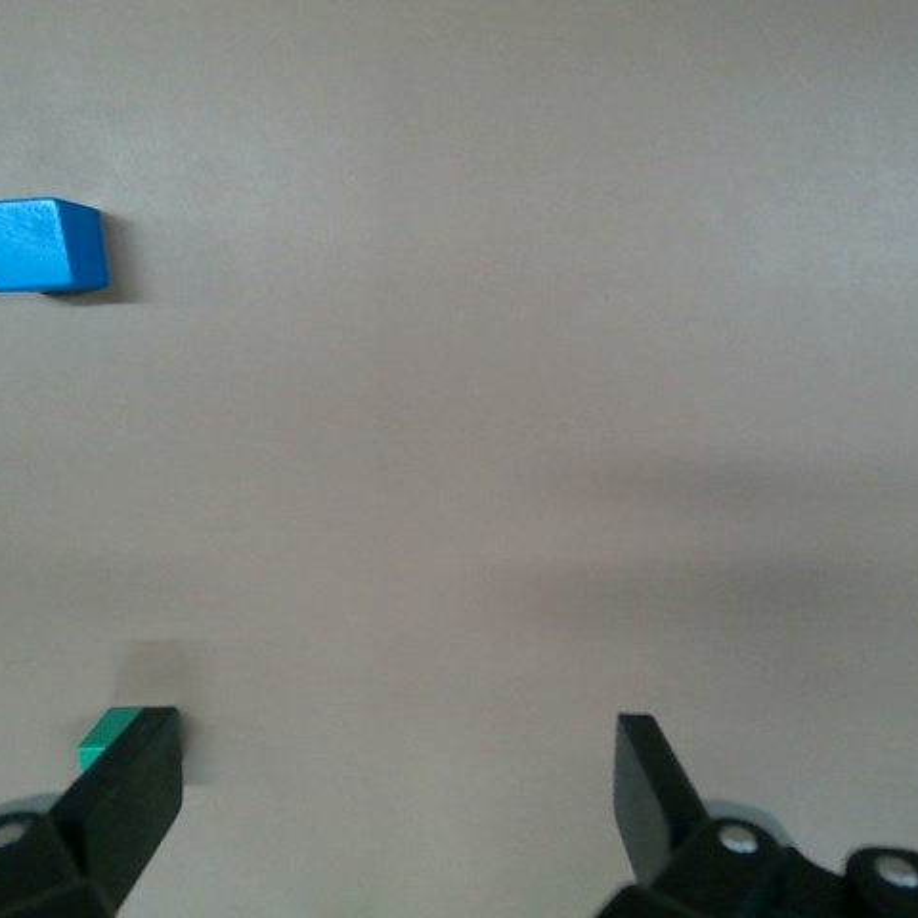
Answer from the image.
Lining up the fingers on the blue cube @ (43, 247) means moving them 22.1 cm to the left and 15.1 cm up.
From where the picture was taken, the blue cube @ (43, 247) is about 41.8 cm away.
